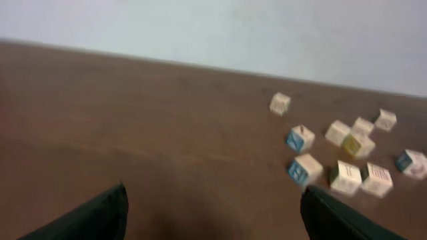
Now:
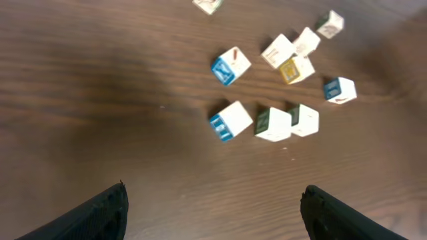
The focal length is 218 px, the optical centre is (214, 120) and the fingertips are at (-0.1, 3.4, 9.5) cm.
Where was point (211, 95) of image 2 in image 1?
[287, 156]
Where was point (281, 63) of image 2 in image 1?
[342, 139]
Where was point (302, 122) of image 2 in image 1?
[372, 175]
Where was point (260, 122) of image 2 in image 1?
[332, 175]
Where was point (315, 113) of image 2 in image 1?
[385, 170]
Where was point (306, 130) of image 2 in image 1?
[380, 186]
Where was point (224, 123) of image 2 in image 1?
[298, 165]
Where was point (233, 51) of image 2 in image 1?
[300, 126]
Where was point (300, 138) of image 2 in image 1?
[379, 199]
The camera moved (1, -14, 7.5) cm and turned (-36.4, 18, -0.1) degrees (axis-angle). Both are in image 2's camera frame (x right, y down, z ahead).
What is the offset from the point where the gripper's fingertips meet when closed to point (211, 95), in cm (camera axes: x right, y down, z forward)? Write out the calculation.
Same point in image 1: (287, 156)
Lens distortion: small
With the camera's turn undone = (287, 156) rotated by (36.4, -18, 0.1) degrees = (217, 10)
Disparity in y = 10 − 95 = -85 px
Pixels from centre = 10 − 120 = -110 px
Depth = (focal length × move down − pixels from centre × move ahead) ÷ disparity = (218 × (-14) − (-110) × 7.5) ÷ (-85) = (-3052 − (-825)) ÷ (-85) = -2227 ÷ (-85) = 26.2 cm
Right of the camera = (x − centre x) × depth ÷ focal length = (211 − 214) × 26.2 ÷ 218 = -0.4 cm
Down from the camera = (y − centre y) × depth ÷ focal length = (95 − 120) × 26.2 ÷ 218 = -3.0 cm
From the fingertips = (right, down, depth) − fingertips = (-0.4, -3.0, 26.2) − (-0.1, 3.4, 9.5) = (-0.3, -6.4, 16.7) cm
Between the fingers? no
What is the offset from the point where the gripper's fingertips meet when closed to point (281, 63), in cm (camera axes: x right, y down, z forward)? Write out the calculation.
Same point in image 1: (342, 139)
Lens distortion: small
With the camera's turn undone = (342, 139) rotated by (36.4, -18, 0.1) degrees = (273, -7)
Disparity in y = -7 − 63 = -70 px
Pixels from centre = -7 − 120 = -127 px
Depth = (focal length × move down − pixels from centre × move ahead) ÷ disparity = (218 × (-14) − (-127) × 7.5) ÷ (-70) = (-3052 − (-952.5)) ÷ (-70) = -2099.5 ÷ (-70) = 30.0 cm
Right of the camera ≈ 9.2 cm
Down from the camera ≈ -8.0 cm
From the fingertips = (right, down, depth) − fingertips = (9.2, -8.0, 30.0) − (-0.1, 3.4, 9.5) = (9.3, -11.4, 20.5) cm
Between the fingers? no
